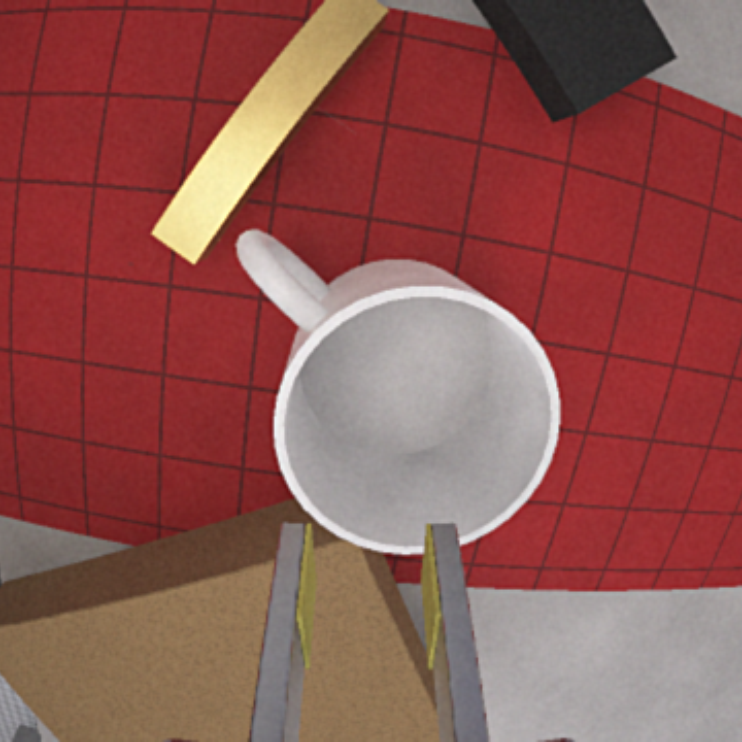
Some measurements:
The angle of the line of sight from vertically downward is 17°.
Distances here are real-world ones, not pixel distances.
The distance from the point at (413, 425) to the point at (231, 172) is 0.131 metres.
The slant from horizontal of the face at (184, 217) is 0°.
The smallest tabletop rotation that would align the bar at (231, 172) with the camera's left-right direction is 53°.
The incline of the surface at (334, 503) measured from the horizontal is 90°.
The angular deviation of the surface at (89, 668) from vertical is 90°.
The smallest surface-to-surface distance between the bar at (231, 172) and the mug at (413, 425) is 0.016 metres.
